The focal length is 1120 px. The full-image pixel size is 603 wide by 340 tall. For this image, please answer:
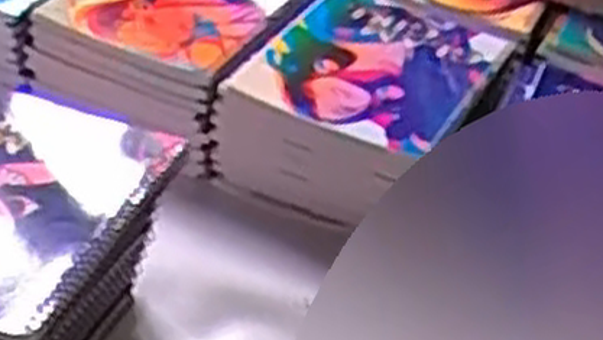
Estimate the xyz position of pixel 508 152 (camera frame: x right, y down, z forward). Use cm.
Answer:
(13.5, -1.1, 74.9)

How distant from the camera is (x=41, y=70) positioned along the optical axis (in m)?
0.81

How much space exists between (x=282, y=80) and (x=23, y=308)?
1.005 ft

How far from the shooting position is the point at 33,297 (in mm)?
530

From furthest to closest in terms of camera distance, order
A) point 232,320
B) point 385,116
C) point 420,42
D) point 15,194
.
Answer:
point 420,42 > point 385,116 > point 232,320 > point 15,194

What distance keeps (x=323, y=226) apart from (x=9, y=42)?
0.888ft

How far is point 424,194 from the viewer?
727 mm

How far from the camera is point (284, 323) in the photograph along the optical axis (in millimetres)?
682

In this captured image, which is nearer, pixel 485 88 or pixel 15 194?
pixel 15 194

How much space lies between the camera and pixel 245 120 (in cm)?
76.2

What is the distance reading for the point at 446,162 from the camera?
740 millimetres

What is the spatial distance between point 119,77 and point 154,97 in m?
0.03

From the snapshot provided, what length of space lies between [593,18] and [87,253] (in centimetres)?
52.2

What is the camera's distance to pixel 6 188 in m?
0.59

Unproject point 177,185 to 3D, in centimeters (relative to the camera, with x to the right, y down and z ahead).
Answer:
(-8.9, 1.1, 79.8)

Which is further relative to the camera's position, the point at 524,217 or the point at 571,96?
the point at 571,96

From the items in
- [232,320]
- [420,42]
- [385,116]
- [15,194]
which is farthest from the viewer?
[420,42]

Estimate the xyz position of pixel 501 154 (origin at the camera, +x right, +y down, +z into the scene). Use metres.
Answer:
(0.130, -0.010, 0.751)

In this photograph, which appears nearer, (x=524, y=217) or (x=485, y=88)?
(x=524, y=217)

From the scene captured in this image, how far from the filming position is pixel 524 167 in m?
0.74

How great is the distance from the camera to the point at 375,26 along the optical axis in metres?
0.86

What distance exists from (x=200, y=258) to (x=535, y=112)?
0.25m

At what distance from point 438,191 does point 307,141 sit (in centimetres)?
9.1
